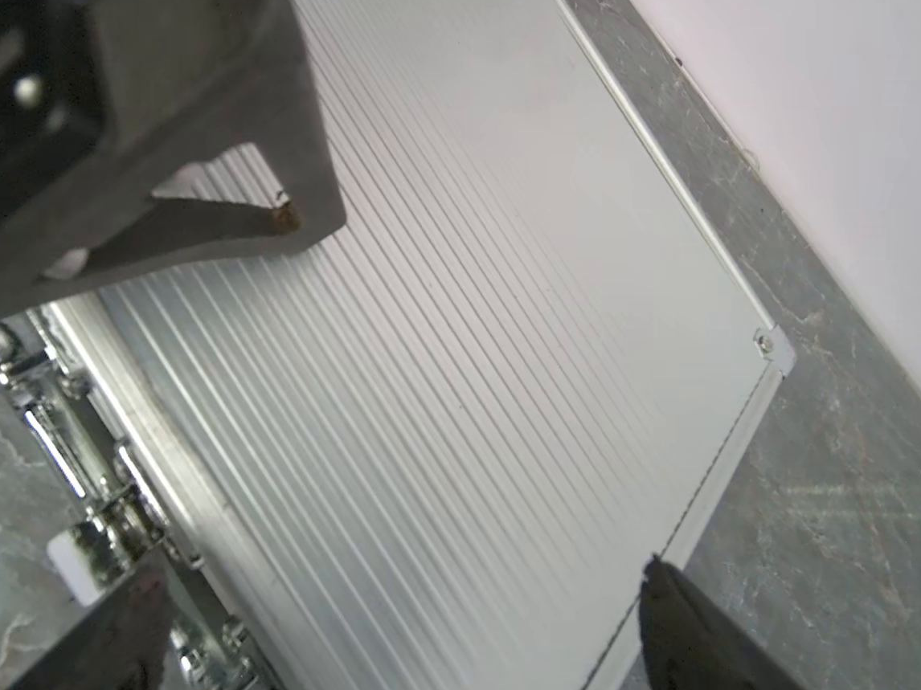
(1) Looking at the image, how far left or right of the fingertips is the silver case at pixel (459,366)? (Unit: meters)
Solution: About 0.020 m to the right, I think.
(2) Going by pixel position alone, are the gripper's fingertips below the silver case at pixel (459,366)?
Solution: Yes.
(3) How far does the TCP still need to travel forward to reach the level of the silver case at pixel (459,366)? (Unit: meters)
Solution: About 0.095 m, forward only.
